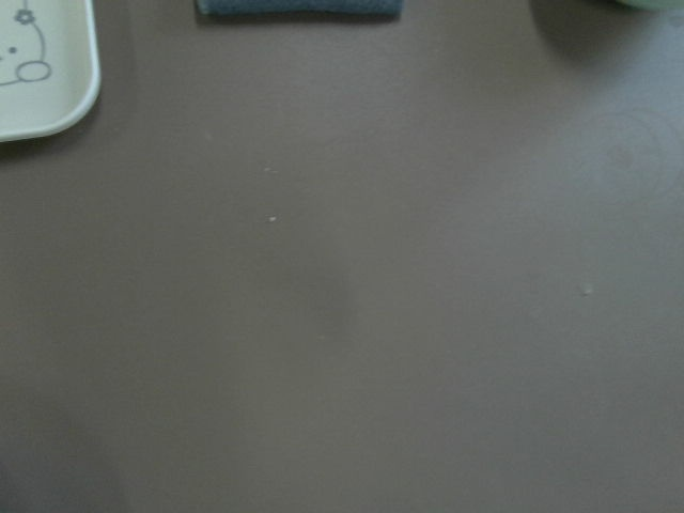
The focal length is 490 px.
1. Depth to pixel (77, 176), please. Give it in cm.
28.1 cm
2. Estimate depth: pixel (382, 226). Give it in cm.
28.8 cm
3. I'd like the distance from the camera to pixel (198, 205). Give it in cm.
28.3 cm
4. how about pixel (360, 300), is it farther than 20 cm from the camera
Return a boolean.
true
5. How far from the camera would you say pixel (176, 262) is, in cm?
27.8 cm
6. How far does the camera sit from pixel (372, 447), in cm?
27.4 cm
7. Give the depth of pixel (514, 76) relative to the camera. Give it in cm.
30.5 cm
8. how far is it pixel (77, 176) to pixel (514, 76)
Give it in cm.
26.6 cm
